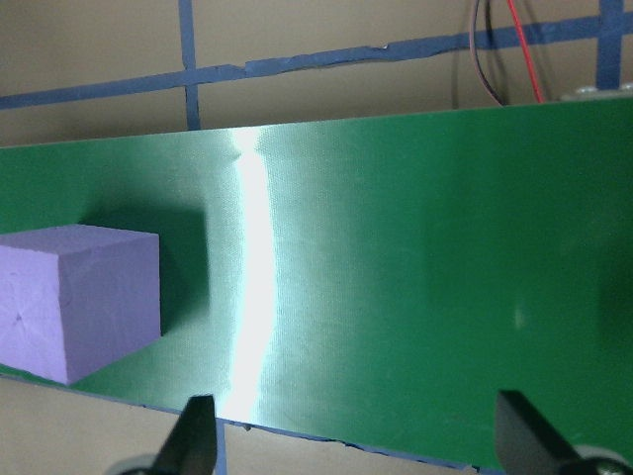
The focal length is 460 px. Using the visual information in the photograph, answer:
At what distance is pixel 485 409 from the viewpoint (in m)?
0.19

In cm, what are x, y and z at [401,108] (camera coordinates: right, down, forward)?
(4.4, -7.1, 25.2)

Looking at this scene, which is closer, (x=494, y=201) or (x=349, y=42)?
(x=494, y=201)

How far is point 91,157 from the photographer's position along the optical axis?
0.818ft

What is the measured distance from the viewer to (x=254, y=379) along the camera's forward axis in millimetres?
233

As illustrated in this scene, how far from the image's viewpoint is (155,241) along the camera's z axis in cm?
24.0

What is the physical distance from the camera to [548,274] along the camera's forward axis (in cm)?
17.7

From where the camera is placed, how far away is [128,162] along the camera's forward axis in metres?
0.24

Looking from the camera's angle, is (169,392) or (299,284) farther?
(169,392)

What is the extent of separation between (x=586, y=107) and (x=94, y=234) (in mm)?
229

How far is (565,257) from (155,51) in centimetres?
27.4

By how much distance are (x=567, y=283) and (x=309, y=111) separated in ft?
0.55

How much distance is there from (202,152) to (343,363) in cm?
12.2

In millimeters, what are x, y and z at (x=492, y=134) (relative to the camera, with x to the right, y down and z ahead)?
(66, -40, 176)

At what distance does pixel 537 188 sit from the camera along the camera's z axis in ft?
0.57

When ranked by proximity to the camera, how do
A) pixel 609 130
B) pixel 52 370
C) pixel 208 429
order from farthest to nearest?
pixel 52 370
pixel 609 130
pixel 208 429

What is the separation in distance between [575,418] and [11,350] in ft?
0.82

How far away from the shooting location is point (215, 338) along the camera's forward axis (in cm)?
23.8

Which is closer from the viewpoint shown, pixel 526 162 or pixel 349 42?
pixel 526 162

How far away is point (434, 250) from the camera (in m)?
0.19

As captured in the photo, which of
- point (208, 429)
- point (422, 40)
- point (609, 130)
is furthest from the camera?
point (422, 40)

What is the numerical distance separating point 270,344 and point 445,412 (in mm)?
87

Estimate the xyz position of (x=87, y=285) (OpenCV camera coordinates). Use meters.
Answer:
(-0.106, 0.022, 0.208)
